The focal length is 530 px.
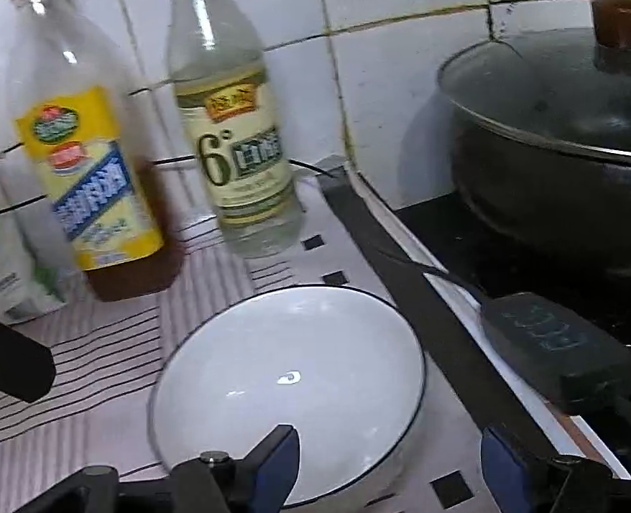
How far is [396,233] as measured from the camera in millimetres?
387

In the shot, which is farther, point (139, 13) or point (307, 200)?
point (307, 200)

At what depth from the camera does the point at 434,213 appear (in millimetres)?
489

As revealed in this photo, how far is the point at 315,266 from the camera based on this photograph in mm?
374

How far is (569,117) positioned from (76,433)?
33.9 cm

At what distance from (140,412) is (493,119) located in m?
0.263

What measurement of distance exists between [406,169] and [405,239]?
141 millimetres

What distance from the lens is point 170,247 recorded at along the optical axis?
397mm

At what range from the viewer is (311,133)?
0.458 meters

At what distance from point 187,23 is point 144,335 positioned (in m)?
0.211

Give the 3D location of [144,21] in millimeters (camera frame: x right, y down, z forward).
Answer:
(-135, -182, 369)

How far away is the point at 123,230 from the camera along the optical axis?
36.1cm

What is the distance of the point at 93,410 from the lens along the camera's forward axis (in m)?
0.305

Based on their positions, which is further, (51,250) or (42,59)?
(51,250)

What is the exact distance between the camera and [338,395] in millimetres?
241

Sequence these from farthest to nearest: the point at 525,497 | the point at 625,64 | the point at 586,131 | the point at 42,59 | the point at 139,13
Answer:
the point at 139,13 → the point at 42,59 → the point at 625,64 → the point at 586,131 → the point at 525,497

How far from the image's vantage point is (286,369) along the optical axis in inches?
9.93

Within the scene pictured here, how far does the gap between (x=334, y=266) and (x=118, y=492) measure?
293mm

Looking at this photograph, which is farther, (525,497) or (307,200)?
(307,200)

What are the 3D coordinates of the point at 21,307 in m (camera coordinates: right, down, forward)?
(-0.242, 0.034, 0.387)

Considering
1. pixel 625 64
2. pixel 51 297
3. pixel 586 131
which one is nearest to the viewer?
pixel 586 131

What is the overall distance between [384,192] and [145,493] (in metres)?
0.444

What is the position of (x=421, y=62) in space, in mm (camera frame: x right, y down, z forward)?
(90, -175, 449)
